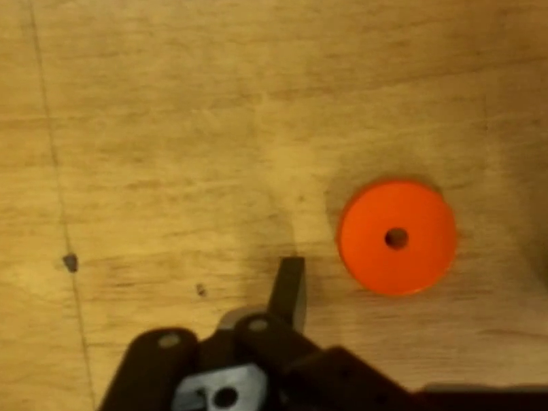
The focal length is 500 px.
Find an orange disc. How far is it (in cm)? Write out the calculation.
Position in the image: (397, 227)
Opposite edges: (337, 237), (456, 237)
Size in pixels = 456 − 337 = 119 px
True size ≈ 3.6 cm
Distance = focal length × true size ÷ size in pixels = 500 × 3.6 ÷ 119 = 15.1 cm
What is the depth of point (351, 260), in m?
0.153
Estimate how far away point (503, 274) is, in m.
0.166
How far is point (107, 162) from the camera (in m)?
0.156
